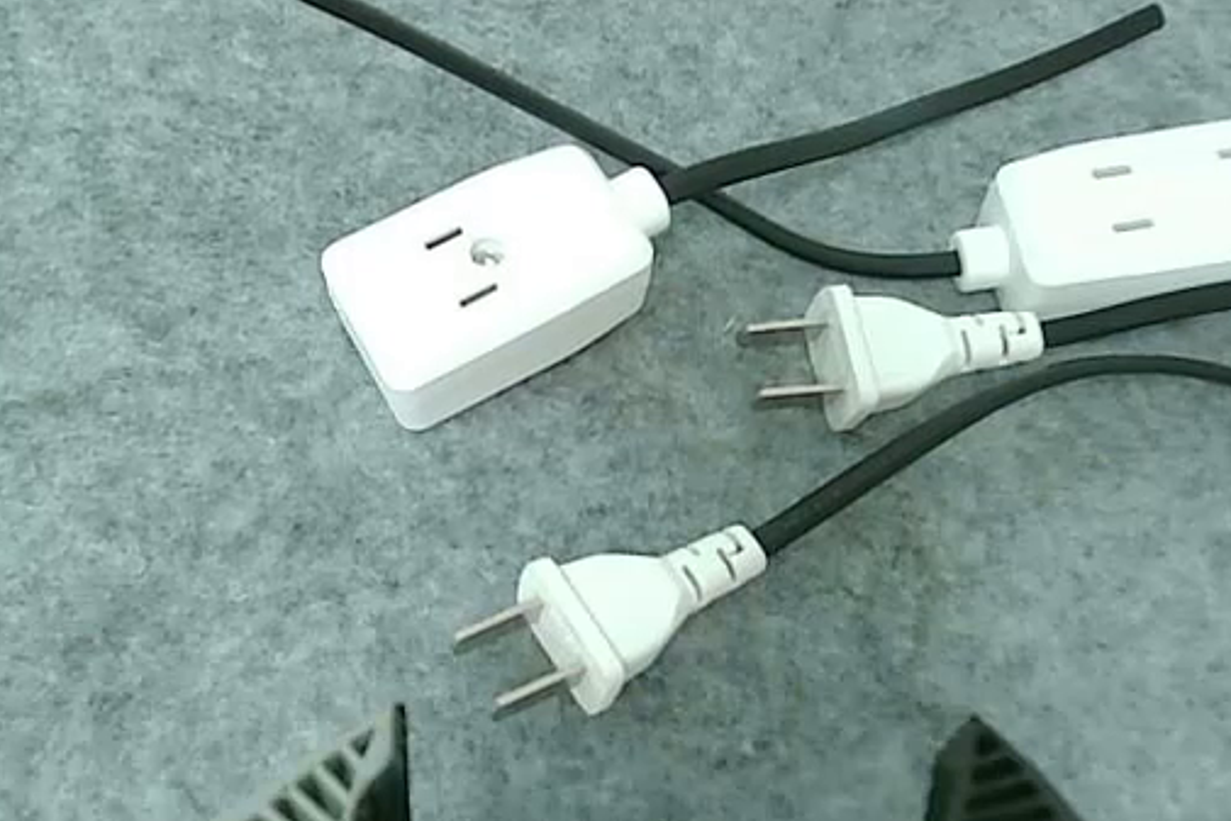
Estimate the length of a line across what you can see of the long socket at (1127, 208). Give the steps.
Real span ≈ 2.5 cm
Edge pixels: (1113, 138), (1145, 296)
Span in pixels = √((1145 - 1113)² + (296 - 138)²) = 161 px
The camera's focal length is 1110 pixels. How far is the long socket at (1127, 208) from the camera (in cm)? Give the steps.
Distance from the camera = focal length × real span / span in pixels = 1110 × 2.5 / 161 = 17.2 cm
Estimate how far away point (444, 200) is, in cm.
16.0
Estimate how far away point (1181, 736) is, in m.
0.165
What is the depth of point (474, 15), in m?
0.186
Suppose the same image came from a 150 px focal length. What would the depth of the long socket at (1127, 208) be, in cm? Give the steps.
Distance from the camera = focal length × real span / span in pixels = 150 × 2.5 / 161 = 2.3 cm
